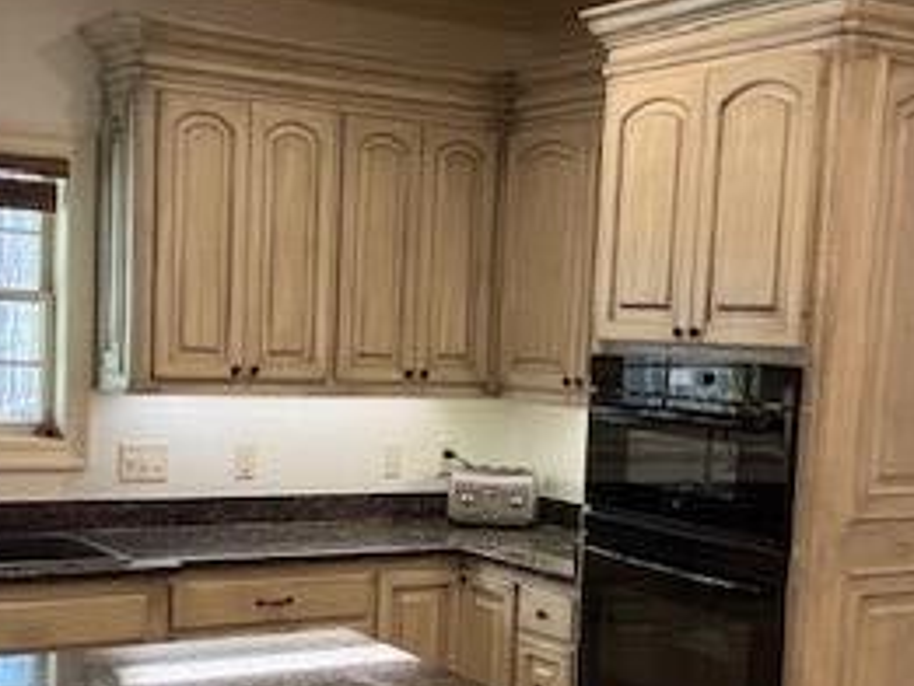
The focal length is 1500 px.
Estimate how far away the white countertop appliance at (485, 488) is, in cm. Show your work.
Edge pixels: (446, 488), (537, 488)
Real size ≈ 29.8 cm
Size in the image = 537 - 446 = 91 px
Distance from the camera = focal length · real size / size in the image = 1500 · 29.8 / 91 = 491.2 cm
